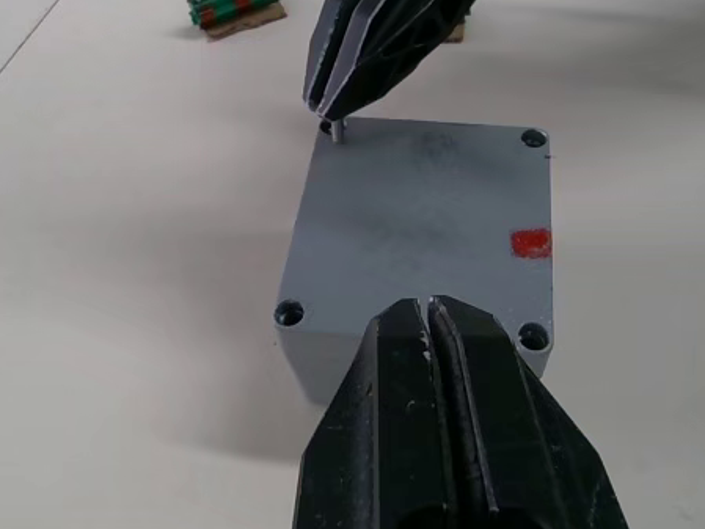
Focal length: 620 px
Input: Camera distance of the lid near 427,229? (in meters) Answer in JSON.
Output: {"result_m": 0.164}
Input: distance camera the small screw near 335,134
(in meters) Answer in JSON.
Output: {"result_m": 0.180}
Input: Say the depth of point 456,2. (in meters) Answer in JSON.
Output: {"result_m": 0.156}
